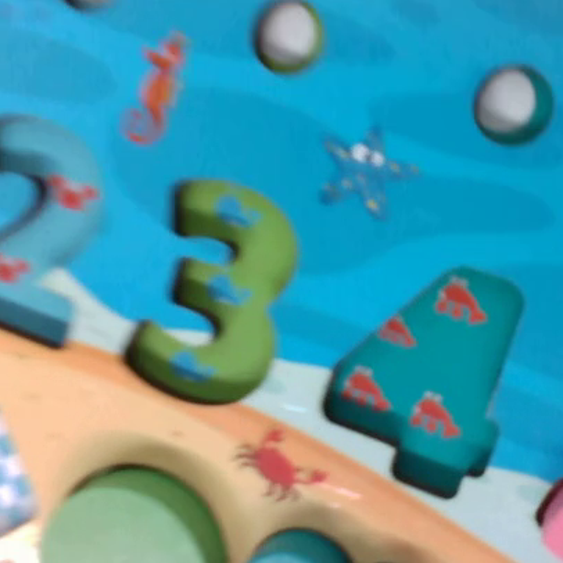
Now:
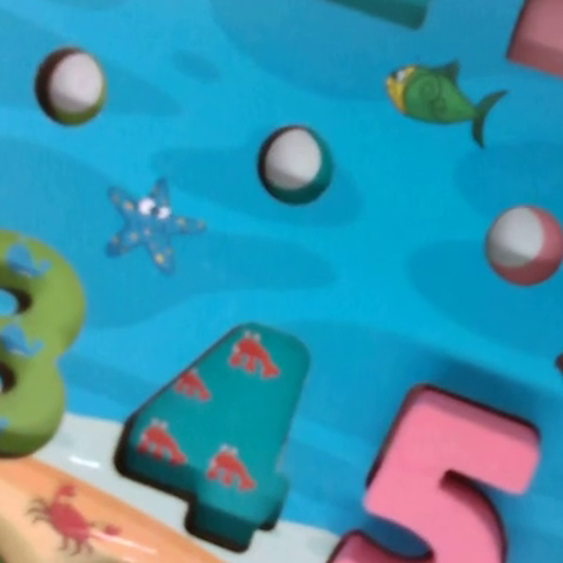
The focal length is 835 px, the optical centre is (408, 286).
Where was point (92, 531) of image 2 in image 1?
[298, 477]
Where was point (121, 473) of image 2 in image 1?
[329, 419]
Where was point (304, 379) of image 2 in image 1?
[516, 324]
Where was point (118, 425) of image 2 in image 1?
[327, 371]
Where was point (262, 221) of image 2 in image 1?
[477, 163]
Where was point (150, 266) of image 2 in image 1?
[362, 213]
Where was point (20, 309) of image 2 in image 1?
[231, 258]
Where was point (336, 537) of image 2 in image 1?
[547, 484]
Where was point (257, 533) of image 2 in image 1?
[465, 479]
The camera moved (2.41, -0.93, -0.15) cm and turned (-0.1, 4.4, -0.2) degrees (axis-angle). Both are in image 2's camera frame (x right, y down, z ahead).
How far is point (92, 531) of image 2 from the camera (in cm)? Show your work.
Same point in image 1: (298, 477)
Lens distortion: small
Without the rotation = (298, 477) rotated by (0.1, -4.4, 0.2) degrees = (231, 477)
Disparity in x = 231 - 92 = 139 px
Pixels from centre = 231 - 408 = -177 px
Depth = (focal length · move right - pixels from centre · move ahead) / disparity = (835 · 2.41 - (-177) · (-0.15)) / 139 = (2012.35 - 26.55) / 139 = 1985.8 / 139 = 14.3 cm
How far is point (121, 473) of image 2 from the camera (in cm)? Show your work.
Same point in image 1: (329, 419)
Lens distortion: small
Without the rotation = (329, 419) rotated by (0.1, -4.4, 0.2) degrees = (263, 418)
Disparity in x = 263 - 121 = 142 px
Pixels from centre = 263 - 408 = -145 px
Depth = (focal length · move right - pixels from centre · move ahead) / disparity = (835 · 2.41 - (-145) · (-0.15)) / 142 = (2012.35 - 21.75) / 142 = 1990.6 / 142 = 14.0 cm
